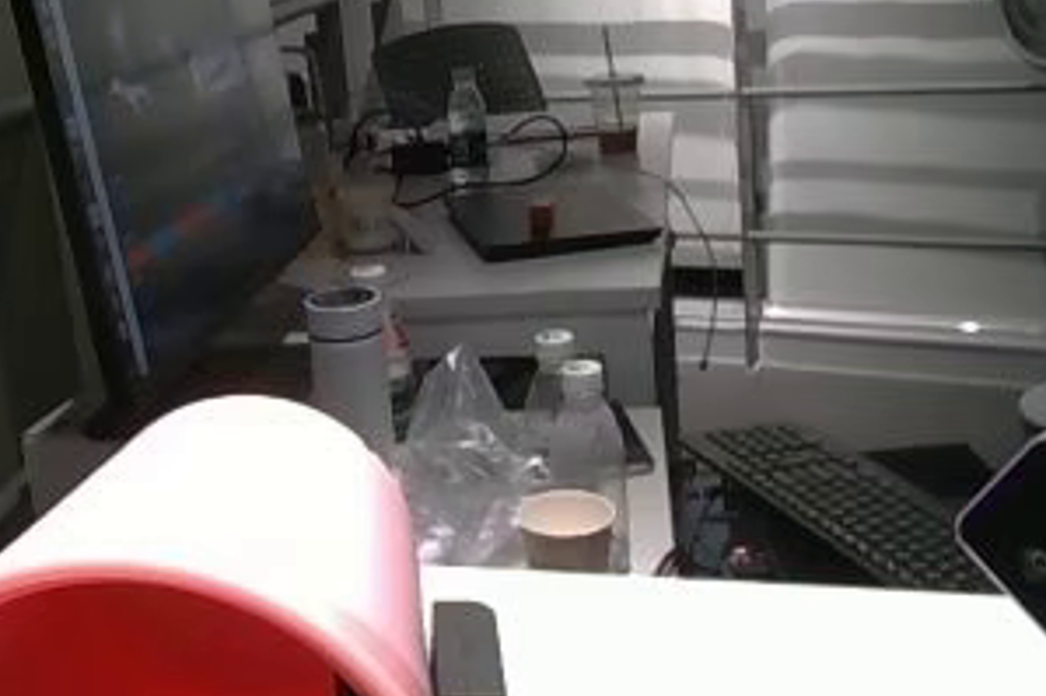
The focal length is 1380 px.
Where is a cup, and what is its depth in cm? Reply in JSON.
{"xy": [568, 522], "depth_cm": 95.4}
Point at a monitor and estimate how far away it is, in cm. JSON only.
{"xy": [148, 29], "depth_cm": 111.1}
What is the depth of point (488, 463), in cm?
111.8
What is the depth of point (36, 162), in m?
1.278
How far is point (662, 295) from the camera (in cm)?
149.1
